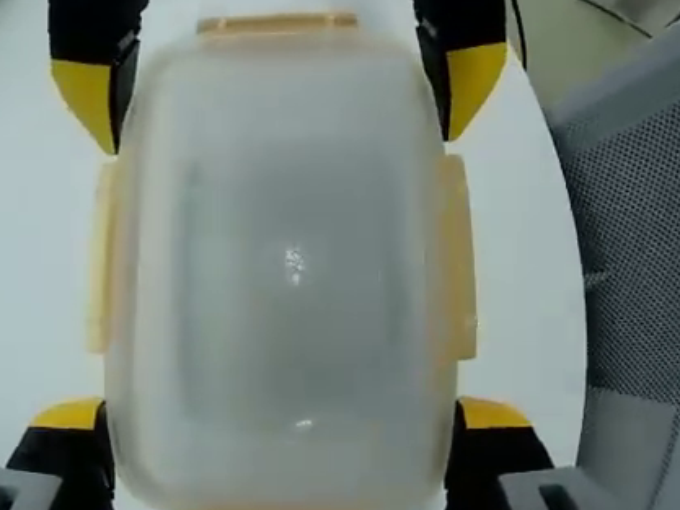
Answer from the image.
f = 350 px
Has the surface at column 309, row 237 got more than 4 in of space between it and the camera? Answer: Yes.
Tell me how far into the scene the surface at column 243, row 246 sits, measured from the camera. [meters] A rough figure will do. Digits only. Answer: 0.14
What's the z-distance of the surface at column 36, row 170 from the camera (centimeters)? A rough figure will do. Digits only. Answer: 16
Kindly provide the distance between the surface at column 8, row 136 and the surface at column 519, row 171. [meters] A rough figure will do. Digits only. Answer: 0.36
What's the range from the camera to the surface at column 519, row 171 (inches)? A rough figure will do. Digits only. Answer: 7
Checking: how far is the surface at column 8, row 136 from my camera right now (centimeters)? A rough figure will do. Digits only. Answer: 16
